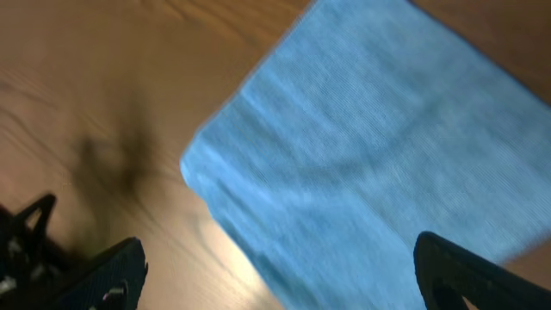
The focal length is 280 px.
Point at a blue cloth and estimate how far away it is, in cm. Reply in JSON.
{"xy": [375, 142], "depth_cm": 27.7}
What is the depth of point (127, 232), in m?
0.377
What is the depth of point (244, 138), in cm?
32.1
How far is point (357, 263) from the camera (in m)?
0.285
